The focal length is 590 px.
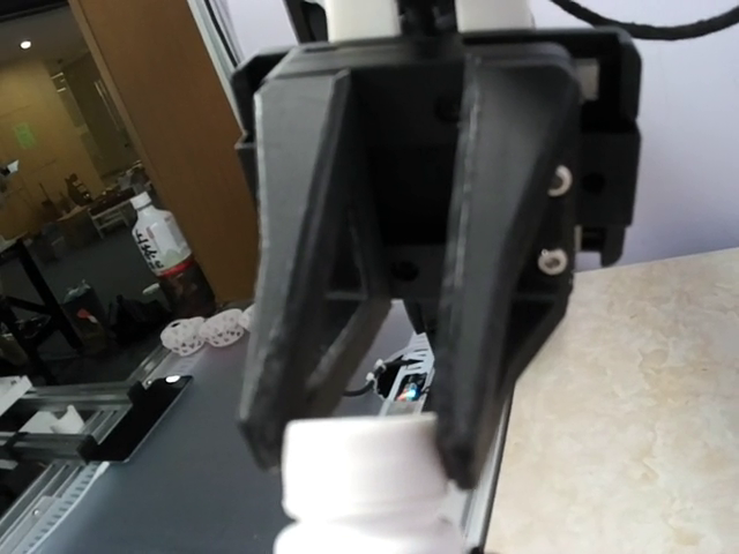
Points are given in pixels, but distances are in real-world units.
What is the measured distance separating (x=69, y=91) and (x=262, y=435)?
4.368m

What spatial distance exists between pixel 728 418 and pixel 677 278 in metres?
0.225

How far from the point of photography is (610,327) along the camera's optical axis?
1.889 feet

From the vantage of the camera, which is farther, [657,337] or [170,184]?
[170,184]

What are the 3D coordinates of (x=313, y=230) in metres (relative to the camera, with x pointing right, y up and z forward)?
(-0.009, 0.008, 0.100)

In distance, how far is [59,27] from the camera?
3639mm

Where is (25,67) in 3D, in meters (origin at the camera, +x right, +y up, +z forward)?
(-2.294, 1.424, 3.547)

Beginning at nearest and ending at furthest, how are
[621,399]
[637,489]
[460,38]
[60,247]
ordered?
[460,38] < [637,489] < [621,399] < [60,247]

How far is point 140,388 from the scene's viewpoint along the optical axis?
78.6 cm

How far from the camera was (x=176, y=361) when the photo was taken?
2.805 ft

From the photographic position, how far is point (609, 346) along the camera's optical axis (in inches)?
21.64

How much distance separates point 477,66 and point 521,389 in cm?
47.7

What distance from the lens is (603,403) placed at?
19.16 inches

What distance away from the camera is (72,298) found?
328.9cm

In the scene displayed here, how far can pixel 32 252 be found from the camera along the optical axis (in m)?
3.499

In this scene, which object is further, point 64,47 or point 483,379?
point 64,47

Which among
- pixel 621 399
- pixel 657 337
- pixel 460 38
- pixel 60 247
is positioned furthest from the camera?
pixel 60 247

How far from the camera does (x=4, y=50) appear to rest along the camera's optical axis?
11.326 feet

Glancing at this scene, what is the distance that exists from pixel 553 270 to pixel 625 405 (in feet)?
1.323

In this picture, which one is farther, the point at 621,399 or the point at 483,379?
the point at 621,399

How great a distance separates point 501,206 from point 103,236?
402.7cm

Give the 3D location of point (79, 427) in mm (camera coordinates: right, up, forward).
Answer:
(-403, -213, 772)

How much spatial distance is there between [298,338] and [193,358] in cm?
80.0
